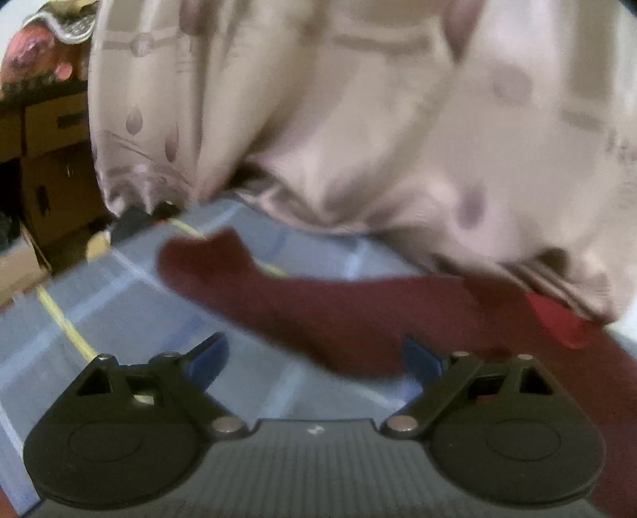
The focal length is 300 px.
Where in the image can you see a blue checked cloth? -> x=119, y=314
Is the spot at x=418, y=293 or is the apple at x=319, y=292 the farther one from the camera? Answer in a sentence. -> I can't answer that: there isn't an apple in the photo.
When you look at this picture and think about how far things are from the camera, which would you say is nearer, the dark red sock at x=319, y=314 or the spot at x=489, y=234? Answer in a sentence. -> Between the dark red sock at x=319, y=314 and the spot at x=489, y=234, the lens is nearest to the dark red sock at x=319, y=314.
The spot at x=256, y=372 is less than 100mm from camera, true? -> no
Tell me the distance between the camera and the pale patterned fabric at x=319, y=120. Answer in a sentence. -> The estimated depth of the pale patterned fabric at x=319, y=120 from the camera is 455mm.
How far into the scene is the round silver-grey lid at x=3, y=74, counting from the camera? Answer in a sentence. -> No round silver-grey lid in view, so I can't say.
